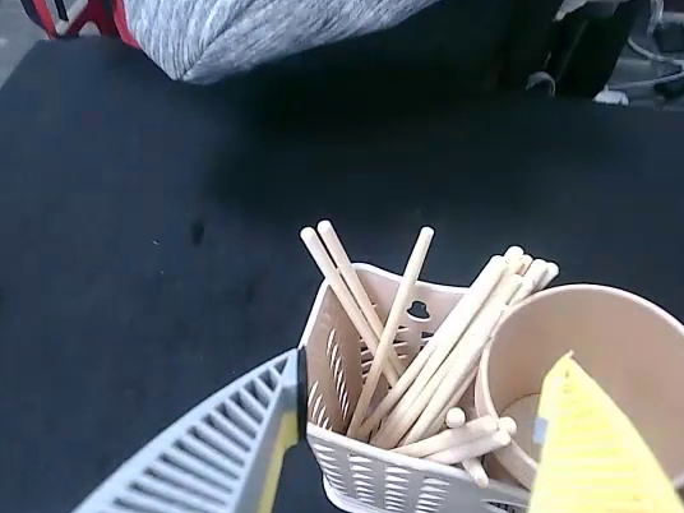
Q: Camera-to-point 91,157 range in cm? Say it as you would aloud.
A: Sixty-two centimetres
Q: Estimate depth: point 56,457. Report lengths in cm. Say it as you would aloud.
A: Forty-two centimetres
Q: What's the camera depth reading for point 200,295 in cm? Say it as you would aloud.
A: Forty-nine centimetres
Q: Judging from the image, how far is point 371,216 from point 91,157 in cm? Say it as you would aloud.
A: Thirty-two centimetres
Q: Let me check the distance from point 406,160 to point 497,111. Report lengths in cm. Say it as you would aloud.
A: Eleven centimetres
